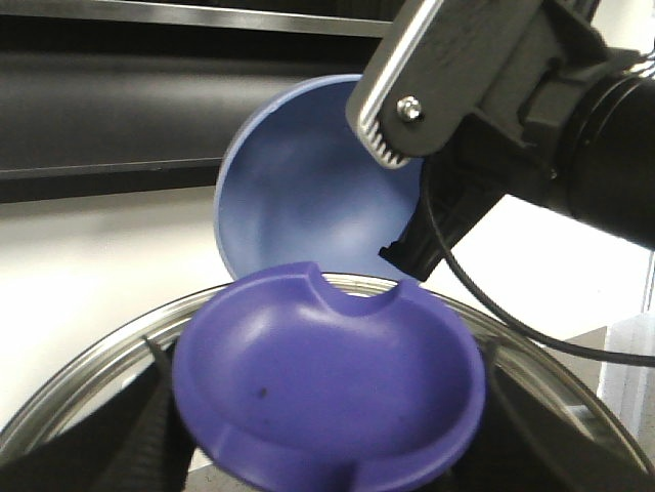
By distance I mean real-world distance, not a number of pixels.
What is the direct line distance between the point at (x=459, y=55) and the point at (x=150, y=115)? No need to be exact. Roughly 305 mm
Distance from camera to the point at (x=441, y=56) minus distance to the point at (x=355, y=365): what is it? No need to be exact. Roughly 33 mm
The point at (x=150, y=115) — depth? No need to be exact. Roughly 381 mm
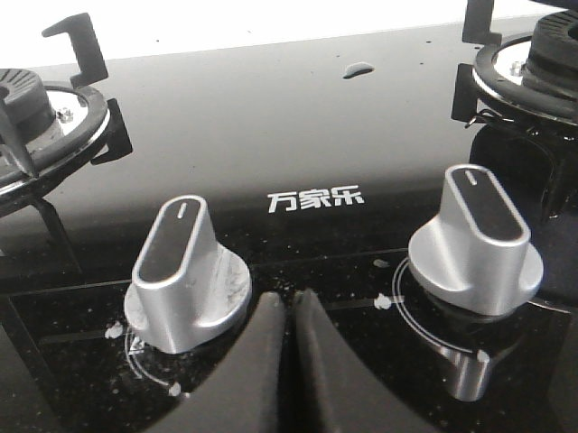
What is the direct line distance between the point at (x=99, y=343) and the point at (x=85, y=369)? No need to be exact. Roughly 11 mm
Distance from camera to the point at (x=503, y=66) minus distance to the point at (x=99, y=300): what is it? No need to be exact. Roughly 140 mm
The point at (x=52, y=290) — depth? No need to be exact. Roughly 190 mm
